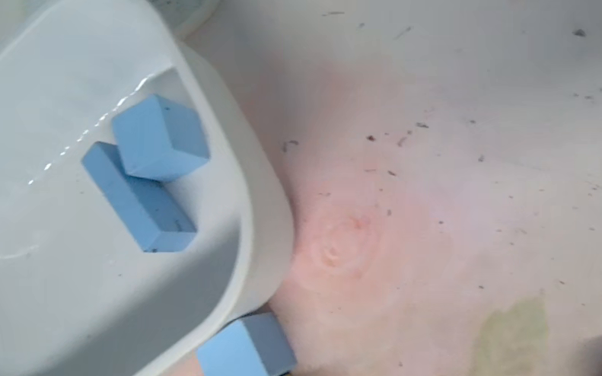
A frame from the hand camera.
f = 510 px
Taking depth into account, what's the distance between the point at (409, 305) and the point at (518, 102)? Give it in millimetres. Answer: 104
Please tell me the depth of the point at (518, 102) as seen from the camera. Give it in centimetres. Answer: 22.9
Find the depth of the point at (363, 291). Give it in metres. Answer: 0.252
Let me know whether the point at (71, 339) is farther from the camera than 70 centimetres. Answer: no
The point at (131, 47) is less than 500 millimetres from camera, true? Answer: yes
